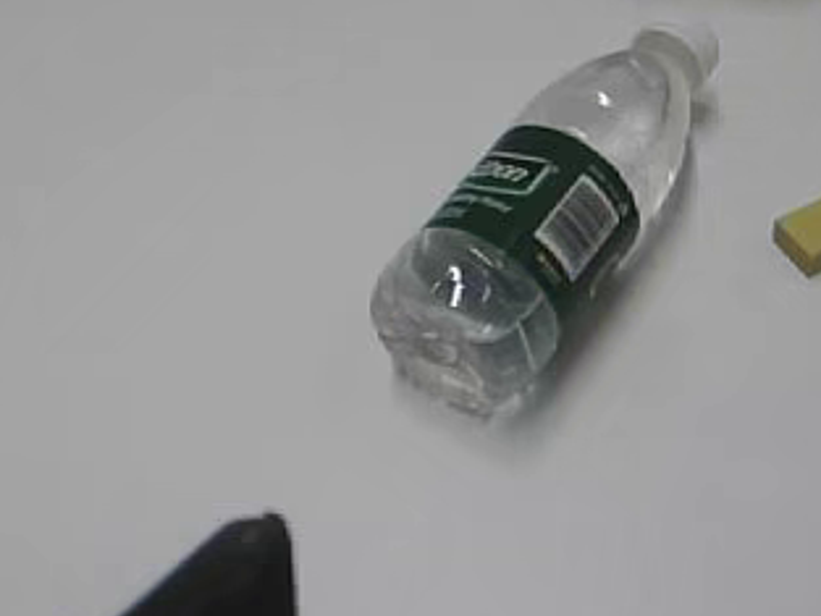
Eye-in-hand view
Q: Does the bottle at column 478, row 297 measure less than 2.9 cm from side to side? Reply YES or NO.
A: NO
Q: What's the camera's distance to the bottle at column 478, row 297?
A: I'd say 38.9 cm.
